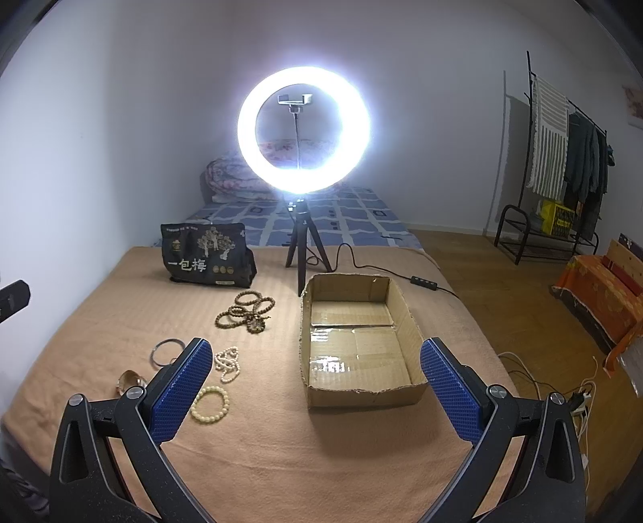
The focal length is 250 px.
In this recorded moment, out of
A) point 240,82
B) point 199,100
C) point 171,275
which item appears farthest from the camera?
point 240,82

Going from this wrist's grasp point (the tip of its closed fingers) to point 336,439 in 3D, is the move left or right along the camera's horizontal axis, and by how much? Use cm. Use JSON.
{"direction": "right", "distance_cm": 2.4}

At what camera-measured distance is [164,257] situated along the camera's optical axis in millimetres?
540

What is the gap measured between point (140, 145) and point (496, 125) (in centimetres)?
235.5

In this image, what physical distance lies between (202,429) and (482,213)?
232.7 cm

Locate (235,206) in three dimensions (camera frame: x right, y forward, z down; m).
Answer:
(-0.413, 1.190, -0.311)

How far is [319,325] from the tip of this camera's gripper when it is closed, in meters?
0.318

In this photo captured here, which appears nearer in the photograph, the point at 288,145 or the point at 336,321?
the point at 336,321

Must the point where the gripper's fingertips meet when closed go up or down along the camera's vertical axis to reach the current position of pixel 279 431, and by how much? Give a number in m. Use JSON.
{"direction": "down", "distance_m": 0.176}

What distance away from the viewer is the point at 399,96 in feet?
4.467

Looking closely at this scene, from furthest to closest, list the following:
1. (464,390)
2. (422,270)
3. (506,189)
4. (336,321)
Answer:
1. (506,189)
2. (422,270)
3. (336,321)
4. (464,390)

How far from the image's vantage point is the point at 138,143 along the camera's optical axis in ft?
2.088

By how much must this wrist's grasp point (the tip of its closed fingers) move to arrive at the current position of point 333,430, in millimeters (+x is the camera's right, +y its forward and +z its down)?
(21, 142, 175)

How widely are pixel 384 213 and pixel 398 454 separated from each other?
1.079 m

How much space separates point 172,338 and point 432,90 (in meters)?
2.025

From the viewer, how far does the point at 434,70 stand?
1224 mm

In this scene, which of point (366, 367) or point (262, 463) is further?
point (366, 367)

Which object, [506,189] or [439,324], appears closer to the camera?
[439,324]

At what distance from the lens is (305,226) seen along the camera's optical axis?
52.9cm

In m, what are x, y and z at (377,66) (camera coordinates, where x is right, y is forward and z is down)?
(0.418, 1.254, -1.387)

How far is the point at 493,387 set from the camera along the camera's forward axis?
6.2cm

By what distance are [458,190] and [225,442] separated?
6.908 feet

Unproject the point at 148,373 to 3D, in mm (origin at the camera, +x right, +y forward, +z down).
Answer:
(-284, 317, 178)

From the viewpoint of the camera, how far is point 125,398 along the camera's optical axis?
0.183 ft

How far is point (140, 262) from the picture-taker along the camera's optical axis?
628 millimetres

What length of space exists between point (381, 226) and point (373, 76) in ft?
3.905

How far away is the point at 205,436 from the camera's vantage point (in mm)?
245
